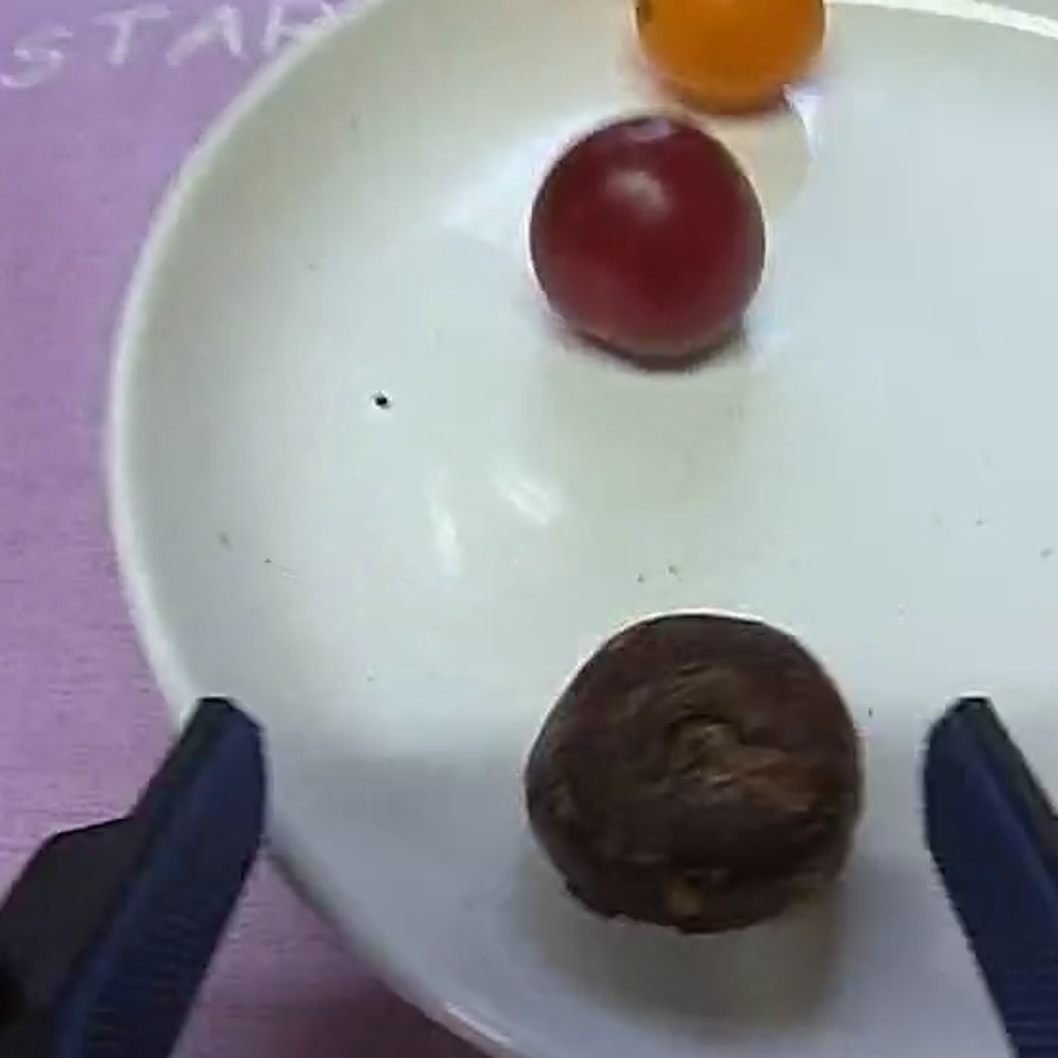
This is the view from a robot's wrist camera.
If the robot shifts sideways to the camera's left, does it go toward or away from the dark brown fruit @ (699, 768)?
Away from
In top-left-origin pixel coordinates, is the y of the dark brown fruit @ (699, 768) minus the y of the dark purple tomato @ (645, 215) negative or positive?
Positive
